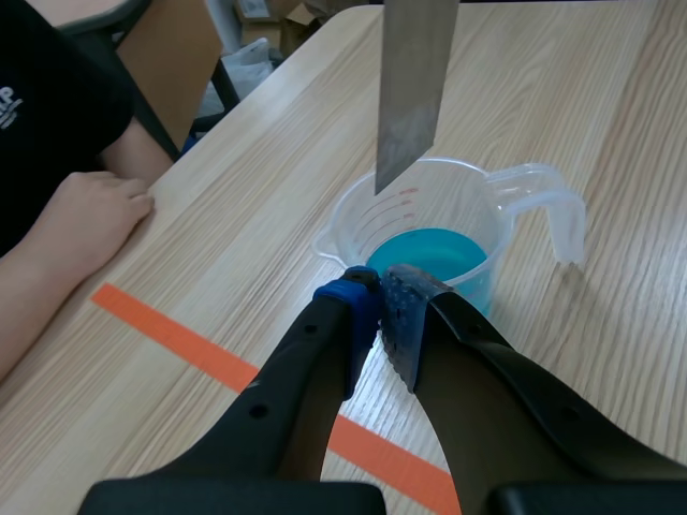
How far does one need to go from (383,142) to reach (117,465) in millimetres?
255

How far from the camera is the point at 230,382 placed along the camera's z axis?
0.280m

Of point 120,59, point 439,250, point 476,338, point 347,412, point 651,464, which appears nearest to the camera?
point 651,464

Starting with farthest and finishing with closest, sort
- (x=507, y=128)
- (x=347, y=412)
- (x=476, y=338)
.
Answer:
(x=507, y=128) > (x=347, y=412) > (x=476, y=338)

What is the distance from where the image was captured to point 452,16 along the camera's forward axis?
0.467ft

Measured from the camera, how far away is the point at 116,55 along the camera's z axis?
97.6cm

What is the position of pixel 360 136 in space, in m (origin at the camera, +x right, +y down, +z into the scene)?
(0.013, -0.127, 0.414)

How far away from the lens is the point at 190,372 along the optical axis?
29.2 centimetres

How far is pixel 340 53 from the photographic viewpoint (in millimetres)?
529

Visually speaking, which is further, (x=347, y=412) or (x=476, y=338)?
(x=347, y=412)

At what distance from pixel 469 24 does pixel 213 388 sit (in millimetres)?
493

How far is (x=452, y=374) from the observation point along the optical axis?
9.1 centimetres

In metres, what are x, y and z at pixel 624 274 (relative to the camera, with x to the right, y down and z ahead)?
(0.173, 0.005, 0.261)

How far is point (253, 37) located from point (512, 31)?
70.39 inches

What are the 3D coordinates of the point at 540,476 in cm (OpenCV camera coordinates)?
(3.0, 3.3, 6.4)

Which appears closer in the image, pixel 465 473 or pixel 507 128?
pixel 465 473

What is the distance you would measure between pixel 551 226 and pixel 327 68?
382 mm

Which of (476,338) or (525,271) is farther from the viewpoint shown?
(525,271)

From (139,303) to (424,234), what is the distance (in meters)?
0.238

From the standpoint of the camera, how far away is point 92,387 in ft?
0.995

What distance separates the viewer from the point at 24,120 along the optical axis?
438mm

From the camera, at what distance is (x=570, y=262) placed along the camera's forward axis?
0.882 ft

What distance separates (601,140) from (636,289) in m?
0.145
